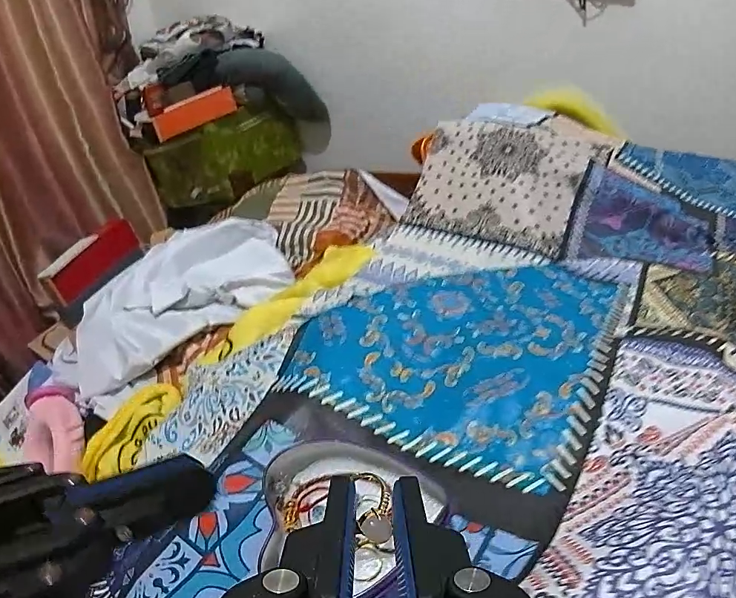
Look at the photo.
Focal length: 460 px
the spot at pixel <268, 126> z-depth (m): 1.59
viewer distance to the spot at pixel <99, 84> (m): 1.44
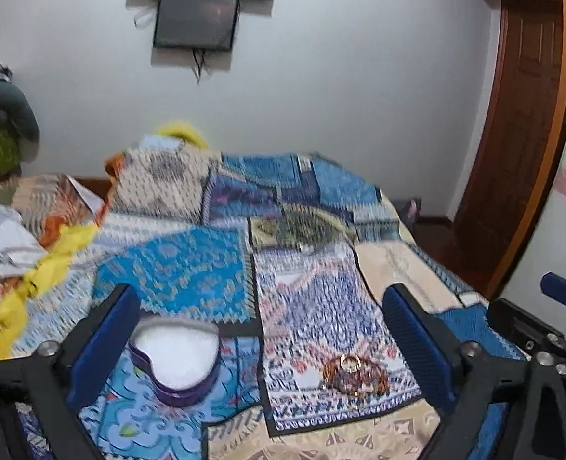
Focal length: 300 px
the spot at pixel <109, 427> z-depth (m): 0.19
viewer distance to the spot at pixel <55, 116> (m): 1.17
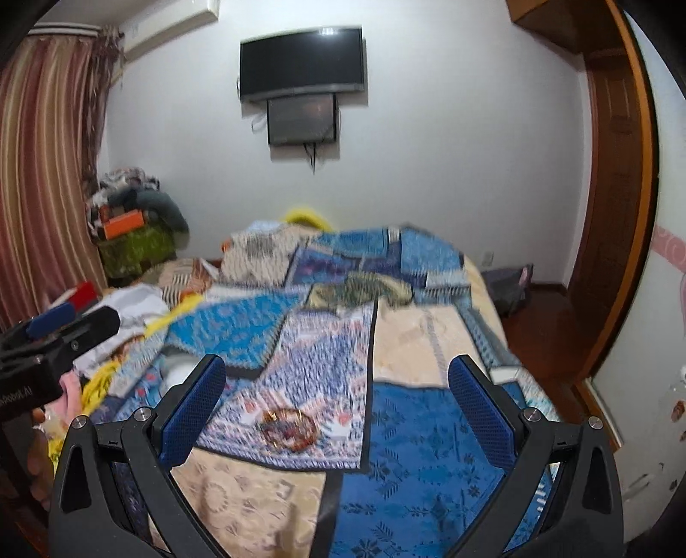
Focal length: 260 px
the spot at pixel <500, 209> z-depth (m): 1.43
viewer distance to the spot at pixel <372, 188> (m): 1.48
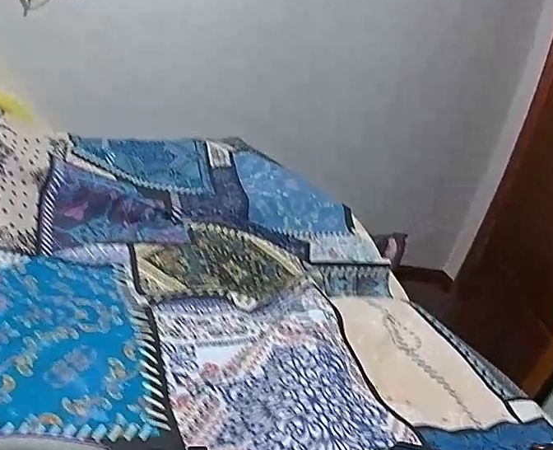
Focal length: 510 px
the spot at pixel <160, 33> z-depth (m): 1.43
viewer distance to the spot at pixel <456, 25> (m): 1.84
